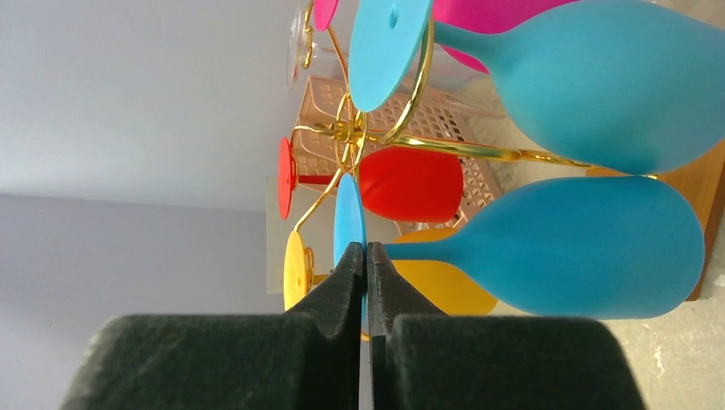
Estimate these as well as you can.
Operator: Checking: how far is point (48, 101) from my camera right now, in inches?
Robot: 23.2 inches
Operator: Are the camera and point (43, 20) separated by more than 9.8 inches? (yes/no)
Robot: yes
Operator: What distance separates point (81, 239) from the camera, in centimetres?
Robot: 84.2 centimetres
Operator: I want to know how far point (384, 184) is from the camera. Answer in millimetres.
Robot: 343 millimetres
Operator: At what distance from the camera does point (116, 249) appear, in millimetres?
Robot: 857 millimetres
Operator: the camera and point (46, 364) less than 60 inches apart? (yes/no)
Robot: yes
